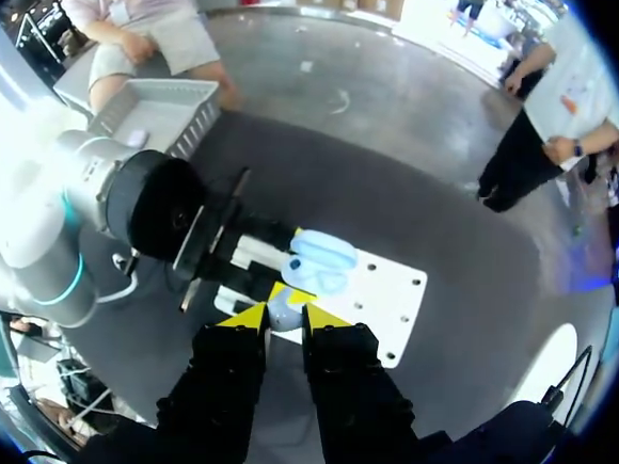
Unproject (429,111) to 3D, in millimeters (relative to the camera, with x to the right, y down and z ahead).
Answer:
(887, -859, 1302)

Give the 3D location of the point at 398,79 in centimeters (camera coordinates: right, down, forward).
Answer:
(72.9, -119.3, 138.9)

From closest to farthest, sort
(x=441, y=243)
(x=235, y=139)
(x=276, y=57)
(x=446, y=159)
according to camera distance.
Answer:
(x=441, y=243)
(x=235, y=139)
(x=446, y=159)
(x=276, y=57)

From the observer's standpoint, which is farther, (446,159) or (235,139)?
(446,159)

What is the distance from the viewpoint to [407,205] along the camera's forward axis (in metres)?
0.353

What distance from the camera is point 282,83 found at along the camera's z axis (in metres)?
1.346

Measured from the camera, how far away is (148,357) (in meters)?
0.274

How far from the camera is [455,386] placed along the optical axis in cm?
27.3

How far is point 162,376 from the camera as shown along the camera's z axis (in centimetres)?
26.8

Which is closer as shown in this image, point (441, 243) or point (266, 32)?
point (441, 243)

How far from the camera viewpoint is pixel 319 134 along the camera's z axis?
38.2 centimetres

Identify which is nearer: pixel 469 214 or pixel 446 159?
pixel 469 214

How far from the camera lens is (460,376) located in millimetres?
278

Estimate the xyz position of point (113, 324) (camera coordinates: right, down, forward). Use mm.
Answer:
(-367, 184, 281)

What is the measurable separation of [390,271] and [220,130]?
1.282 ft

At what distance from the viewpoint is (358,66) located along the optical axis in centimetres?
141.8

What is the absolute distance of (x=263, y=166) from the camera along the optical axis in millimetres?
363

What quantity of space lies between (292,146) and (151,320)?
393 mm

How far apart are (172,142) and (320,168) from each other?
24.9 centimetres

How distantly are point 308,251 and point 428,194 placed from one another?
1.002 feet

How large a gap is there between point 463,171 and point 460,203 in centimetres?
113.1

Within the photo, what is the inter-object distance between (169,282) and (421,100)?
5.956 feet

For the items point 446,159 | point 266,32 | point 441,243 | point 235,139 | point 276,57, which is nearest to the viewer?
point 441,243
